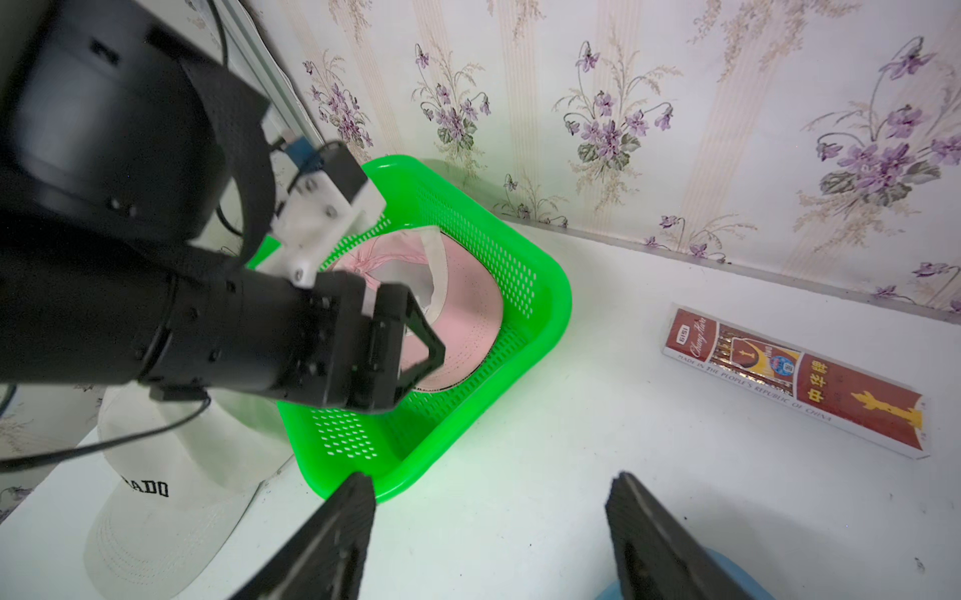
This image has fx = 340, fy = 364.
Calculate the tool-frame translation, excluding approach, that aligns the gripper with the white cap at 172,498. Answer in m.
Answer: To center the white cap at 172,498 on the tool axis, the gripper moves 0.304 m to the left and 0.220 m down.
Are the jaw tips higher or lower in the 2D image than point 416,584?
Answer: The jaw tips are higher in the 2D image.
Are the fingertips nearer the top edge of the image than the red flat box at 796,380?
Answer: No.
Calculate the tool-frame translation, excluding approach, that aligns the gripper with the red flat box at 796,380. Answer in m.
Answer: The gripper should go 0.276 m to the right and 0.107 m down.
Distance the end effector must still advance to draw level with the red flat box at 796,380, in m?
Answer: That'd be 0.178 m.
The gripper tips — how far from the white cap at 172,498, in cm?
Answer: It measures 40.2 cm.
